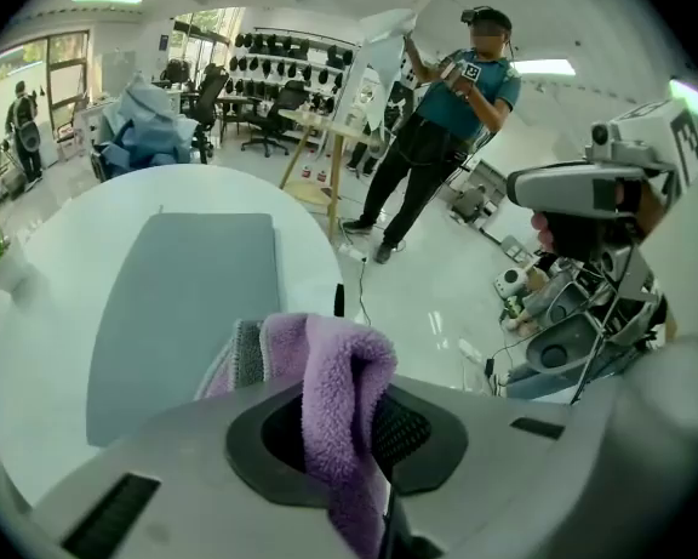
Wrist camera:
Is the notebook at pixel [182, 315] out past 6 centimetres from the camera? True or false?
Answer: True.
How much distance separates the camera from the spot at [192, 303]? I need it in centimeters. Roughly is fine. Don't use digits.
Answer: Eleven centimetres.
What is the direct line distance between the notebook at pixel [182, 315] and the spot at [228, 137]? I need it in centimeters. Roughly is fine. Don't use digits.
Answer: Three hundred fifty centimetres.
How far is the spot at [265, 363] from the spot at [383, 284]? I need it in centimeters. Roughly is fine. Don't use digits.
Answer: One hundred twenty-three centimetres.
